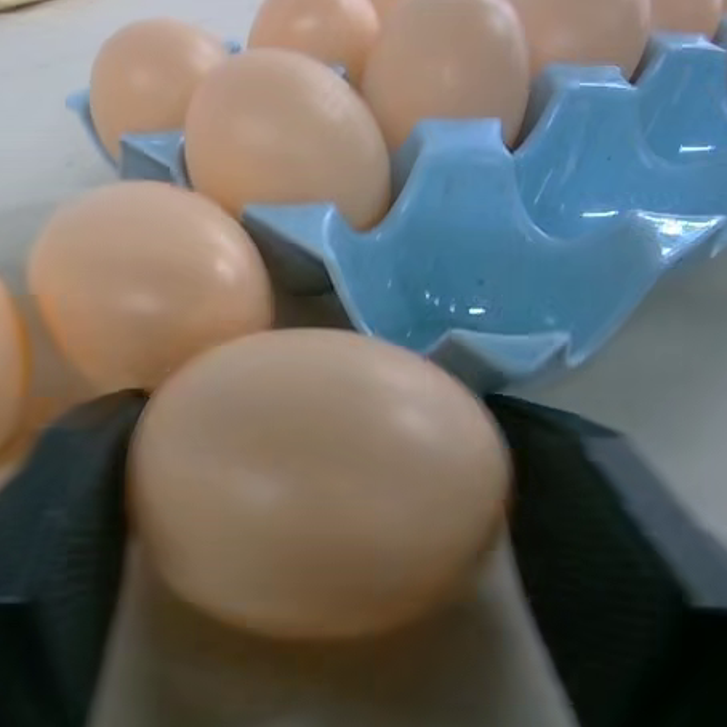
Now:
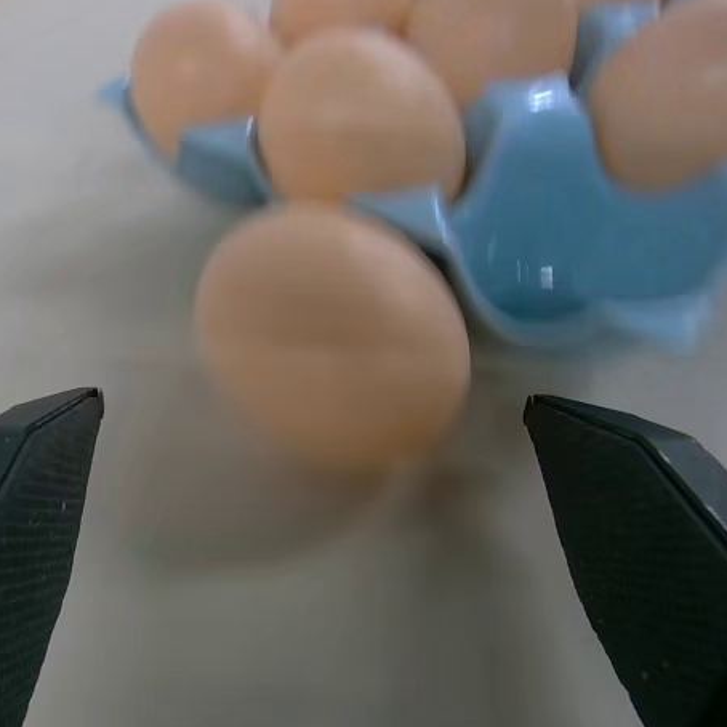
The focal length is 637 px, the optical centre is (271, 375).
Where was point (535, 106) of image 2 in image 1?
moved
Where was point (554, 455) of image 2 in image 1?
on the gripper
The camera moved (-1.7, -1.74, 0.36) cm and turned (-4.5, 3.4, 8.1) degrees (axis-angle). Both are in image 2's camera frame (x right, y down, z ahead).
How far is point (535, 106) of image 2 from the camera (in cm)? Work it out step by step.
Match in image 1: it moved, so can't triangulate
Depth by eye ≈ 11.3 cm
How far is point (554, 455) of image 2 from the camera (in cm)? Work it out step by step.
Match in image 1: it moves with the camera, so can't triangulate
Depth by eye ≈ 9.2 cm
